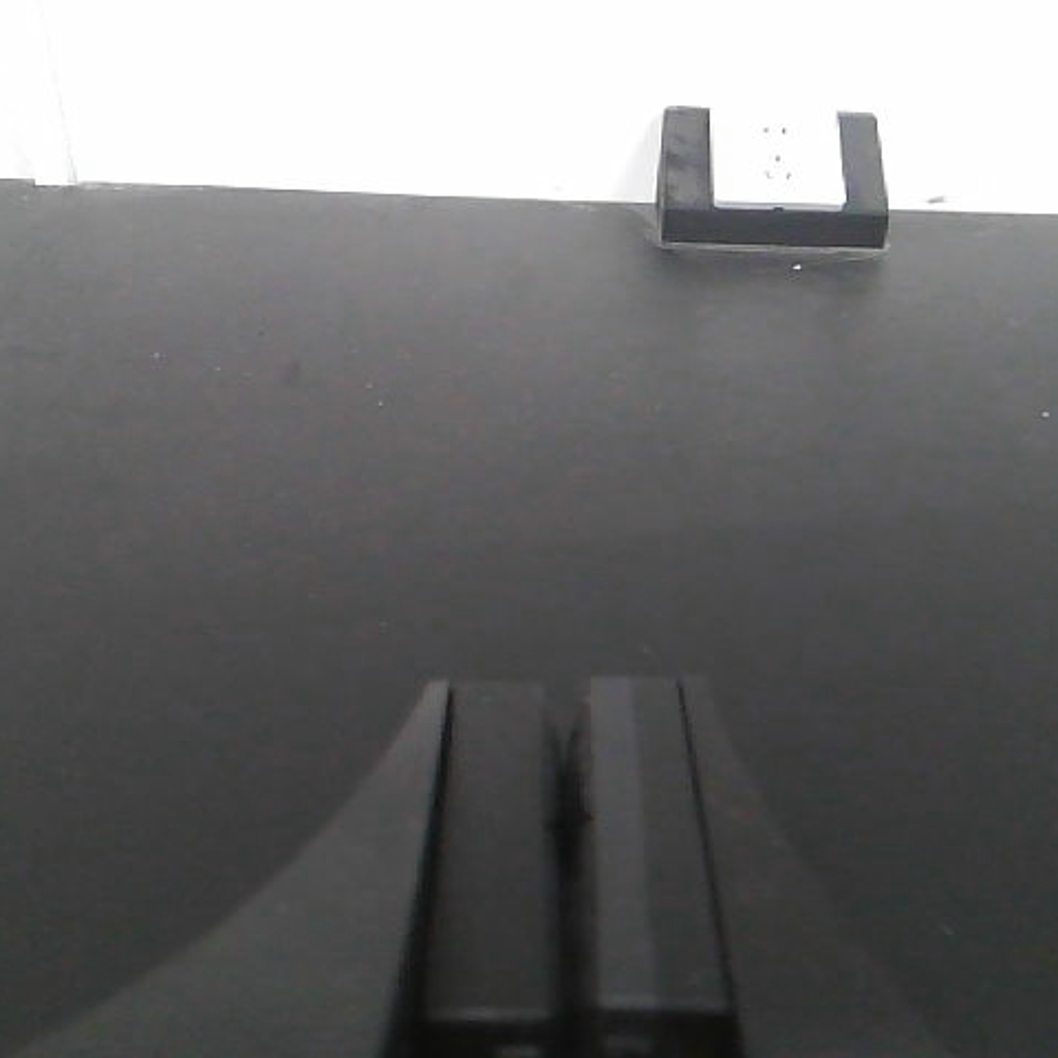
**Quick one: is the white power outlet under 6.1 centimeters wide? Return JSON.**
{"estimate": false}

